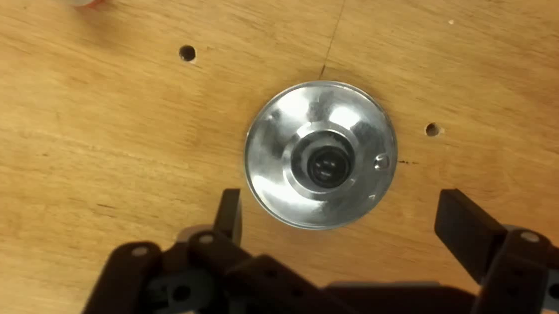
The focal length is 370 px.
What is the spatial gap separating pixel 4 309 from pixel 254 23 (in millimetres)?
250

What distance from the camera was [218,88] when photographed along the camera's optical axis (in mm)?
217

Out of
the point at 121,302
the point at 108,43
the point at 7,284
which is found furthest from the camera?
the point at 7,284

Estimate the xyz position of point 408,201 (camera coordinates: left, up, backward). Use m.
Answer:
(-0.084, -0.029, -0.239)

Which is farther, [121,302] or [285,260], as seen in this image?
[285,260]

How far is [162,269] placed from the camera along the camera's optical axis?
0.342 feet

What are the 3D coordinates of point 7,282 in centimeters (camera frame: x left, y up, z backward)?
(18.0, -8.3, -23.9)

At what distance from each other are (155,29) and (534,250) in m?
0.203

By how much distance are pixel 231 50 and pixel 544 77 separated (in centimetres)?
18.8

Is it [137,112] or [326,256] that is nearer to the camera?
[137,112]

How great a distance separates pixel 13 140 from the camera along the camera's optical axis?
0.219m

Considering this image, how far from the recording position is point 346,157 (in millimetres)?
201

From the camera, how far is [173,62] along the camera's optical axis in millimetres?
212

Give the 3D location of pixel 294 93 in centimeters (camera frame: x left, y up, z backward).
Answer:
(-0.9, 3.6, -20.7)

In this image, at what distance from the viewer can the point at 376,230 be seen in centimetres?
24.4

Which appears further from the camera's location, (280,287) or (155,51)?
(155,51)

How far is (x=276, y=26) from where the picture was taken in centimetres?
21.0

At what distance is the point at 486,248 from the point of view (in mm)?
128

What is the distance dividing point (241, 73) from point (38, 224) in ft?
0.530

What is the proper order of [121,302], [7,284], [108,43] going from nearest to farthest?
[121,302] → [108,43] → [7,284]

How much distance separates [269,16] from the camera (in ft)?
0.684

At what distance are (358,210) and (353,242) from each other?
3.5 centimetres

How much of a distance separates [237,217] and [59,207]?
158 millimetres
